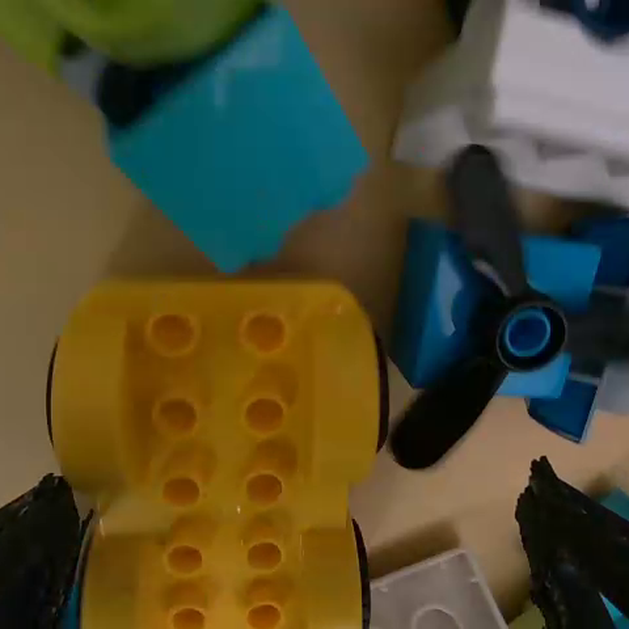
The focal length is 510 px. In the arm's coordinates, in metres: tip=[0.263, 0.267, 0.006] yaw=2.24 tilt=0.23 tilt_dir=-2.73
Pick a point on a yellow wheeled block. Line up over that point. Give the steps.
Yellow wheeled block: at (253, 447)
Spot straight below the gripper: (291, 505)
Error right in the image: about -0.007 m
Error up in the image: about 0.013 m
Image right, in the arm's axes = (cos(yaw), sin(yaw)) = (cos(2.24), sin(2.24)) = (-0.620, 0.784)
Image up, in the arm's axes = (-sin(yaw), cos(yaw)) = (-0.784, -0.620)
Move = error right * image right + error up * image up = -0.007 * (-0.620, 0.784) + 0.013 * (-0.784, -0.620) = (-0.006, -0.014) m
Target = tip + move = (0.263, 0.267) + (-0.006, -0.014) = (0.257, 0.253) m
Length of the move = sqrt((-0.006)^2 + (-0.014)^2) = 0.015 m
Lined up before moving (within 0.02 m)? 0.015 < 0.02, so yes
